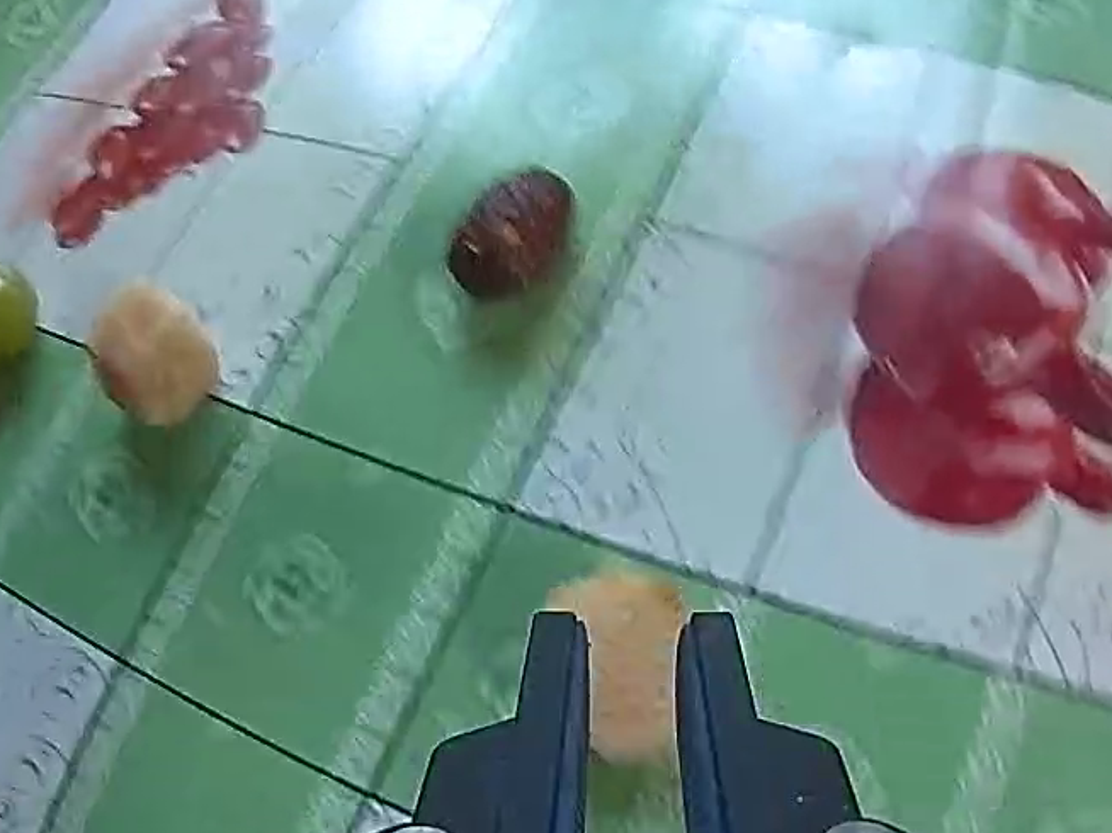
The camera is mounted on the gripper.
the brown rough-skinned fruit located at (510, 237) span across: 2cm
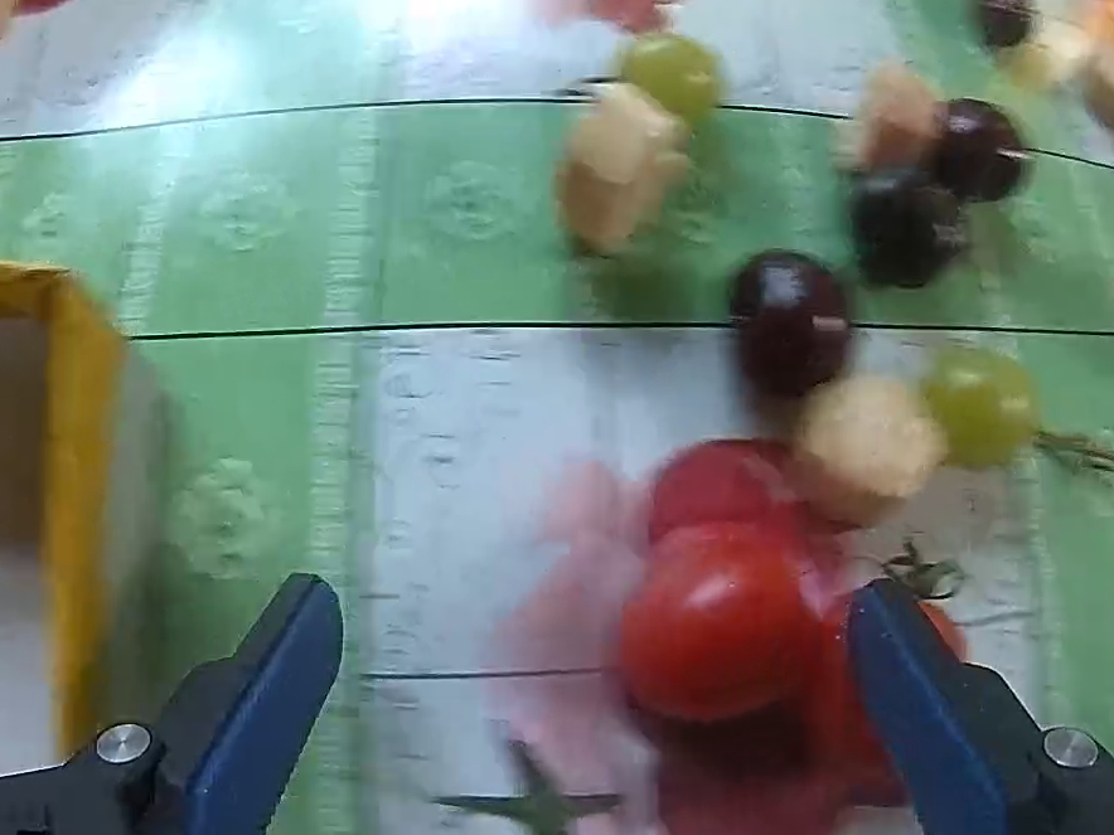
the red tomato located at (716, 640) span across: 3cm
